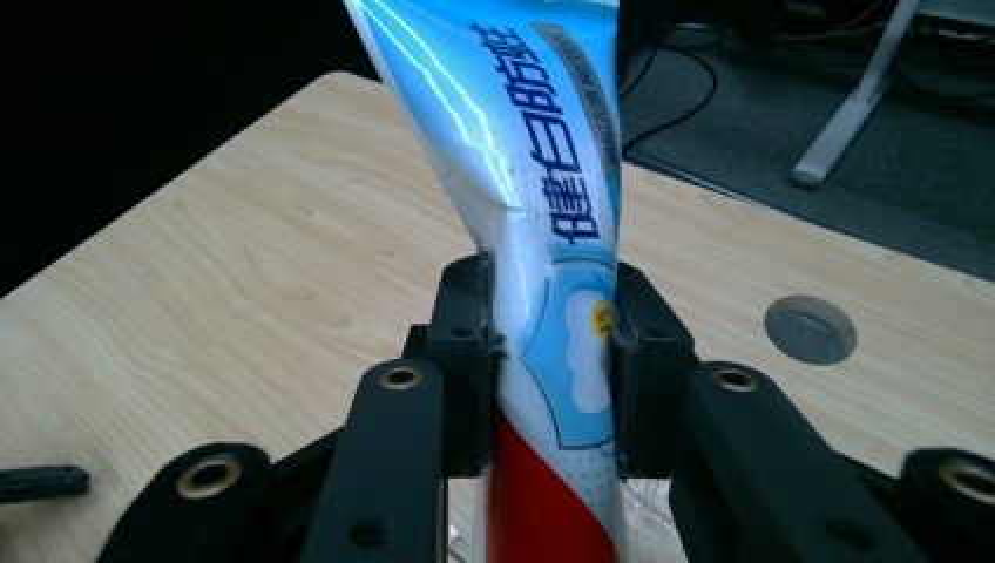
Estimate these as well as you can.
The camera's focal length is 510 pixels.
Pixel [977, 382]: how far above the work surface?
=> Pixel [977, 382] is 0.0cm above the work surface.
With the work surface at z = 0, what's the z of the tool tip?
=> The tool tip's height over the work surface is 19.1cm.
